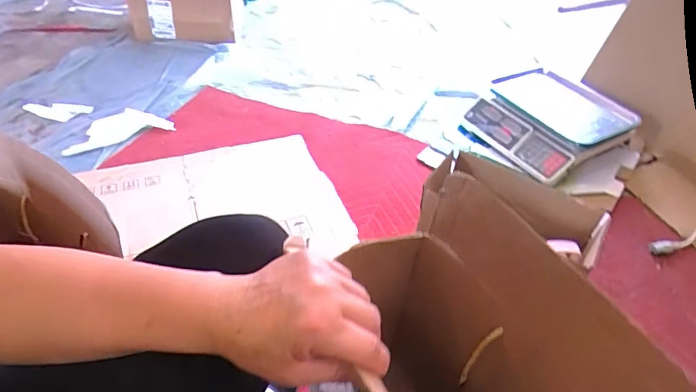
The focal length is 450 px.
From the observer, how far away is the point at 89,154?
3.704 ft

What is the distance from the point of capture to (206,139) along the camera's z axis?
121.6 centimetres

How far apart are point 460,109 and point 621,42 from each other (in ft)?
1.62

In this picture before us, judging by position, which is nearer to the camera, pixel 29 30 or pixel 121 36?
pixel 121 36

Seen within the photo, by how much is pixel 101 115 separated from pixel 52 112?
148mm

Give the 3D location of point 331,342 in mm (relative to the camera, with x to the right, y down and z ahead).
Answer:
(-10, 86, 261)

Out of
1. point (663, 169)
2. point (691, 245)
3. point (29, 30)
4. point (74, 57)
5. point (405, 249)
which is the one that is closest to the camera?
point (405, 249)

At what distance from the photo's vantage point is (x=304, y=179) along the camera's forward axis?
111.0cm

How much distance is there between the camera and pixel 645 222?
1.05m

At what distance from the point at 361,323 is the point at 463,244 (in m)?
0.19

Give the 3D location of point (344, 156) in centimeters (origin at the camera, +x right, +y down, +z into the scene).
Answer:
(-0.9, -10.5, 119.2)

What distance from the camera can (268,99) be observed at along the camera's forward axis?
4.630ft

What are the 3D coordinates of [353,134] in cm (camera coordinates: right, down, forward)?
(1.6, -17.1, 125.0)

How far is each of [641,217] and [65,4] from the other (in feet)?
7.49

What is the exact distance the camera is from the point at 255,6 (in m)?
2.12

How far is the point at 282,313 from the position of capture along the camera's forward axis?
0.27m

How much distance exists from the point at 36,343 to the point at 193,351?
10.1 cm

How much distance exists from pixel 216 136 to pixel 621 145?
1.10 meters

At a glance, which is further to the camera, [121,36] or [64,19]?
[64,19]

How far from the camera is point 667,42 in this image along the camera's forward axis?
4.287 feet

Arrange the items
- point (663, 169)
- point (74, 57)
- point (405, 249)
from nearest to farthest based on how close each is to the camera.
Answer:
point (405, 249), point (663, 169), point (74, 57)

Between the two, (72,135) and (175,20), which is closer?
(72,135)

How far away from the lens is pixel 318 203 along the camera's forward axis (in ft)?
3.57
